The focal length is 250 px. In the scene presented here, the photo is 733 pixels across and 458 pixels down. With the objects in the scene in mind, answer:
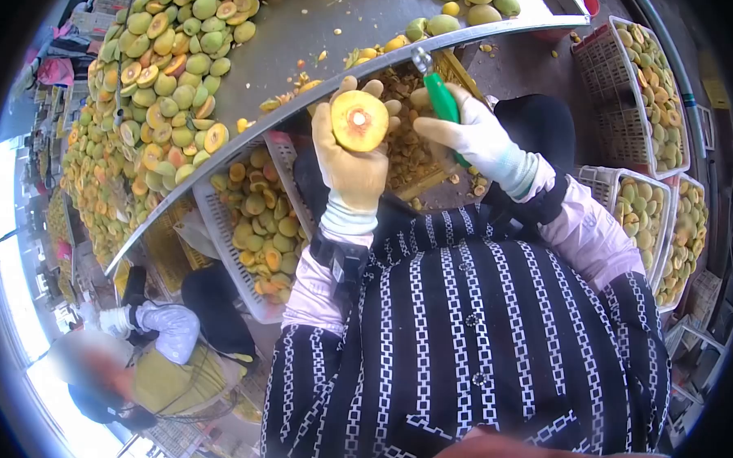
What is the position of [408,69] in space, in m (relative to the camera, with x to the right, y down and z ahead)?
(0.133, -0.511, 0.678)

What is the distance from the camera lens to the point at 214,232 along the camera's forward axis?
2.273 ft

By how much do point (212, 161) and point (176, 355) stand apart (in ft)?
1.68

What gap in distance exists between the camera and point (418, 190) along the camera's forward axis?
529mm

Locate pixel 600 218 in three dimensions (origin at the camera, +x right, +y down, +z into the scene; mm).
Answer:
(253, -9, 180)

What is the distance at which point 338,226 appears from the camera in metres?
0.28

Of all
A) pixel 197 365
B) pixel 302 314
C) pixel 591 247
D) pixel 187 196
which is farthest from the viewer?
pixel 187 196

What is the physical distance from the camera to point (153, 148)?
411 mm

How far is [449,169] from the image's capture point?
259mm

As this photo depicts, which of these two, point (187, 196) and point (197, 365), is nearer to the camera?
point (197, 365)

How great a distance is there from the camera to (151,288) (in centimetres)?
111.3

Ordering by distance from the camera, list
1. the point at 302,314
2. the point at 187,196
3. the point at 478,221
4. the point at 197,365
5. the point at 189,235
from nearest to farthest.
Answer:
the point at 302,314 → the point at 478,221 → the point at 197,365 → the point at 189,235 → the point at 187,196

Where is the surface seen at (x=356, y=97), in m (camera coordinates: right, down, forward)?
(-0.011, -0.139, 0.239)

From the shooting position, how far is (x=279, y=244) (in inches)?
27.53

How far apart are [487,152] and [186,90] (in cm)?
59.6

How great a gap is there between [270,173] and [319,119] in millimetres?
463

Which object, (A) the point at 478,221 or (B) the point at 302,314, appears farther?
(A) the point at 478,221

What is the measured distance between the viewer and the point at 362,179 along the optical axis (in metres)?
0.26

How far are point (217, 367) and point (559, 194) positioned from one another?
0.98m

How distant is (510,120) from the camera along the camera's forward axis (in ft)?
1.12

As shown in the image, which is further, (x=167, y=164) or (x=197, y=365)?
(x=197, y=365)

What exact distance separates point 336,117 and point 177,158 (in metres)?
0.47

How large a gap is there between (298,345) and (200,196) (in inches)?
26.09
